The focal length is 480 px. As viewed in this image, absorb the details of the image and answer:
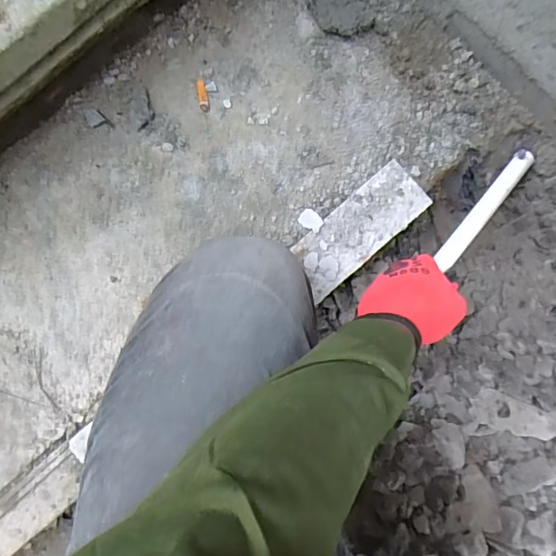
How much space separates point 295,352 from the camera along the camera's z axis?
356 mm

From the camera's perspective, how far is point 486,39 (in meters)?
0.486

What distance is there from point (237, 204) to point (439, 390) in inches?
13.79

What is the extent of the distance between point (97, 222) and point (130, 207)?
0.131 ft

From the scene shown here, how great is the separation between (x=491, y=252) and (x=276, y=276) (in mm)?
387

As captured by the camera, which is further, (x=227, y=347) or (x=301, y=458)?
(x=227, y=347)

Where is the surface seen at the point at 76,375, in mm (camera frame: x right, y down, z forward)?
(-213, 102, 501)

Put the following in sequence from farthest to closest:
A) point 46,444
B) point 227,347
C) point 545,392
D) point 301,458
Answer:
point 545,392, point 46,444, point 227,347, point 301,458

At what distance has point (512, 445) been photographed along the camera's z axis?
0.592 meters

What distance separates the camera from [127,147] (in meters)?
0.528

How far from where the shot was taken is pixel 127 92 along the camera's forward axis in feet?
1.733

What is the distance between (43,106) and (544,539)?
74.9cm

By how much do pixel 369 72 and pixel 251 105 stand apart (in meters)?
0.132

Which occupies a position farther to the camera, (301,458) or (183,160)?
(183,160)

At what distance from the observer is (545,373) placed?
1.918ft

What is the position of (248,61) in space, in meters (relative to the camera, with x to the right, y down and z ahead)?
(-0.033, -0.241, 0.530)

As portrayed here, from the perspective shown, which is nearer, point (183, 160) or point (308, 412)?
point (308, 412)

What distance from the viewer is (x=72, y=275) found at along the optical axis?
512mm

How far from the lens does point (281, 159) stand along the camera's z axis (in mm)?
510

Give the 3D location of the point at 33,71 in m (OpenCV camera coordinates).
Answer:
(-0.222, -0.187, 0.430)

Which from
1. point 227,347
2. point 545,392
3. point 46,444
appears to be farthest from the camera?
point 545,392

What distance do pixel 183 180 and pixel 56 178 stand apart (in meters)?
0.146

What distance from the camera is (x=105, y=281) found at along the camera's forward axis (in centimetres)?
50.8
